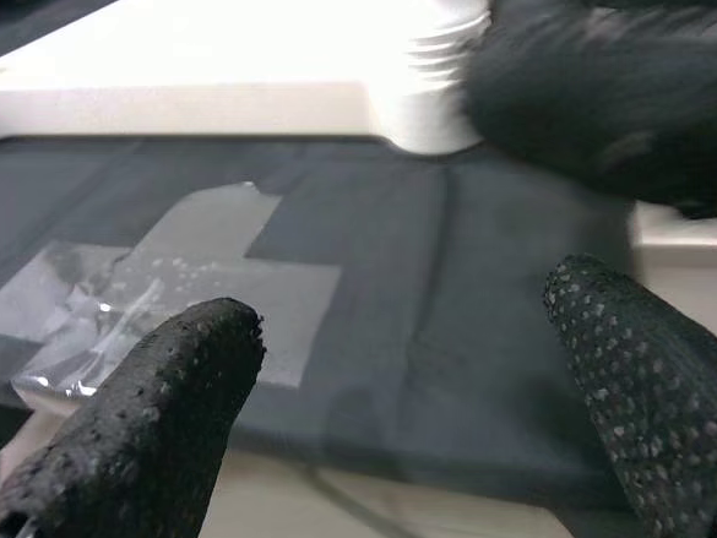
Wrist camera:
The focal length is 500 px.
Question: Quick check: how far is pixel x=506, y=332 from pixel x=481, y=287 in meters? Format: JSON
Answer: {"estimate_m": 0.029}

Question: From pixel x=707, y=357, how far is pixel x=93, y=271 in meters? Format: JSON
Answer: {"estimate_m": 0.283}

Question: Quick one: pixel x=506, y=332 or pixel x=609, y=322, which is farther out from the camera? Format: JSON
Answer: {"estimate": "pixel x=506, y=332"}

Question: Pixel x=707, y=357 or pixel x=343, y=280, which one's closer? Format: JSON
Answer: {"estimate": "pixel x=707, y=357"}

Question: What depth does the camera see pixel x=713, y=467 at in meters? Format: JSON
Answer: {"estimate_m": 0.059}

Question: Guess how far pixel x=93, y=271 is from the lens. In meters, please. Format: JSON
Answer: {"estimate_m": 0.273}

